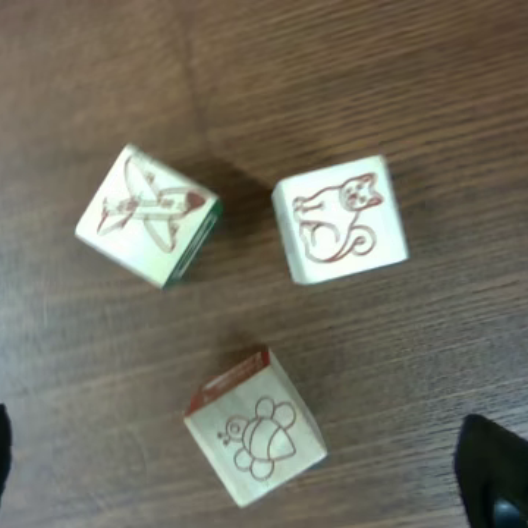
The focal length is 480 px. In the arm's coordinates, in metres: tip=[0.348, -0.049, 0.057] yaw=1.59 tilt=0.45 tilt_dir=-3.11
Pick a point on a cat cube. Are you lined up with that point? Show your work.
Cat cube: at (333, 203)
Where the gripper would land: (233, 391)
Gap right in the picture: about 0.027 m
Gap up in the picture: about 0.052 m
Picture right, in the arm's axes = (cos(yaw), sin(yaw)) = (cos(1.59), sin(1.59)) = (-0.019, 1.000)
Picture up, in the arm's axes = (-sin(yaw), cos(yaw)) = (-1.000, -0.019)
Move = gap right * picture right + gap up * picture up = 0.027 * (-0.019, 1.000) + 0.052 * (-1.000, -0.019) = (-0.053, 0.026) m
New position = tip + move = (0.348, -0.049) + (-0.053, 0.026) = (0.295, -0.023) m
Distance to move = sqrt((-0.053)^2 + 0.026^2) = 0.059 m
Lined up (within 0.02 m)? 0.059 >= 0.02, so no
